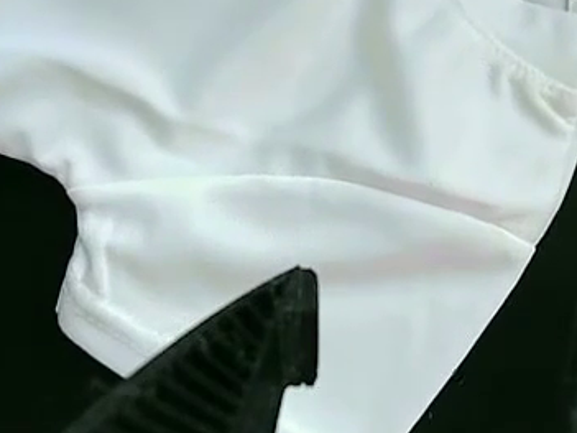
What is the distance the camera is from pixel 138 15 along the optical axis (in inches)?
8.73

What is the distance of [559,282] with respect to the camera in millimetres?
228

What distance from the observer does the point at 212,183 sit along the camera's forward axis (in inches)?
8.80

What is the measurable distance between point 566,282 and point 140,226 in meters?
0.13

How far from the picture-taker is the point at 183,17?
0.728 feet

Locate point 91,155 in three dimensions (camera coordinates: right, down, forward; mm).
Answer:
(-57, -18, 222)

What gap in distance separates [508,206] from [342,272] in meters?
0.06

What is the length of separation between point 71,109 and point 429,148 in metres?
0.11

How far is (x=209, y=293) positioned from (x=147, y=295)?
1.8 centimetres

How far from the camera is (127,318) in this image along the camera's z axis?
22.4 cm

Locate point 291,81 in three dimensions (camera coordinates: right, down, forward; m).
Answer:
(0.001, -0.041, 0.223)

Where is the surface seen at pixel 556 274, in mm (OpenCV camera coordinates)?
(84, 18, 228)

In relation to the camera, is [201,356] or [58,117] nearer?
[201,356]

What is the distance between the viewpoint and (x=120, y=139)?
0.22 metres

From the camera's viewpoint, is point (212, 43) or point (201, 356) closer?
point (201, 356)

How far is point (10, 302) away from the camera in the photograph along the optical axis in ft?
0.74

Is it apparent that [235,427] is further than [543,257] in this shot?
No

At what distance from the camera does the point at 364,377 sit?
228mm

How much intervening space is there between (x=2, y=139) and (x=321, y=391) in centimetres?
11.9

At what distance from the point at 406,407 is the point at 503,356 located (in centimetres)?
3.4

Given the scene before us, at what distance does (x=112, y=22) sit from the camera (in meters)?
0.22
